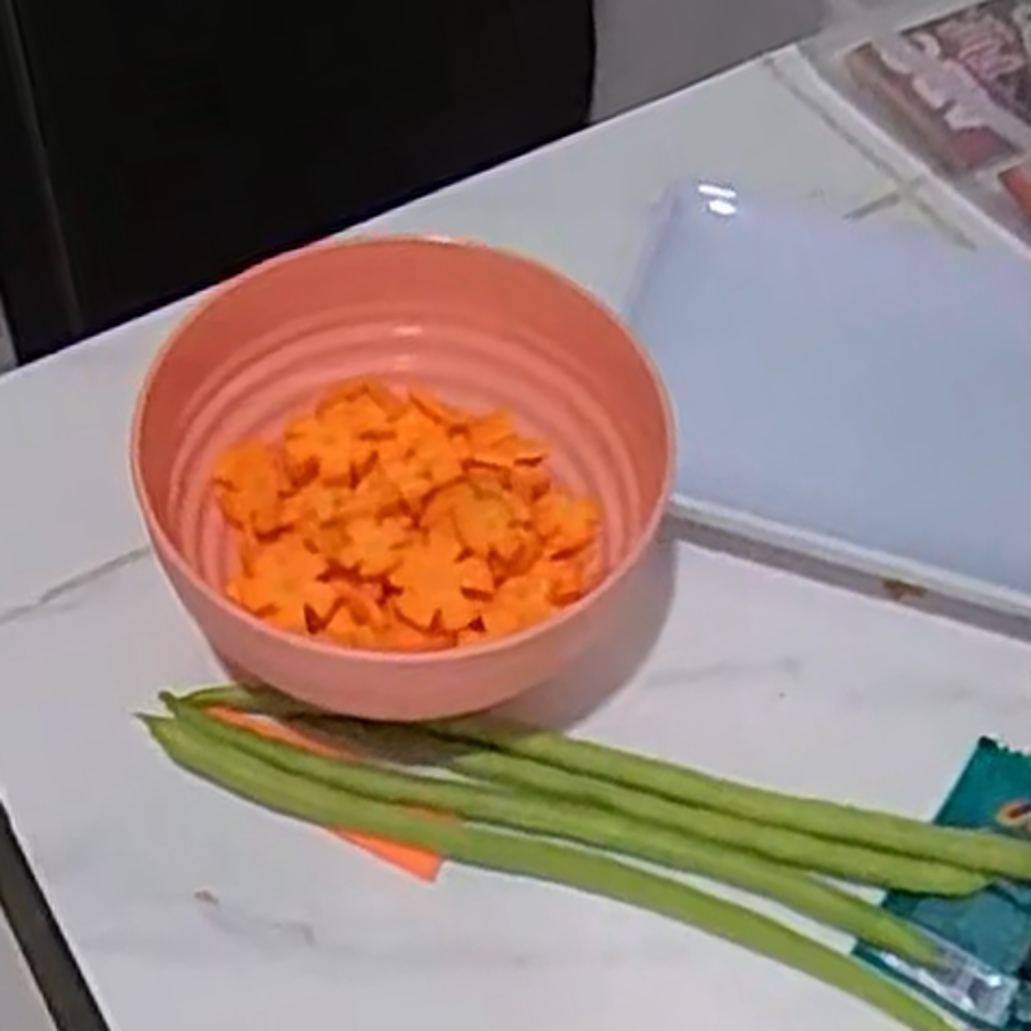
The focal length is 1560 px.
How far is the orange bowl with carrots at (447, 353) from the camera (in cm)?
45.2
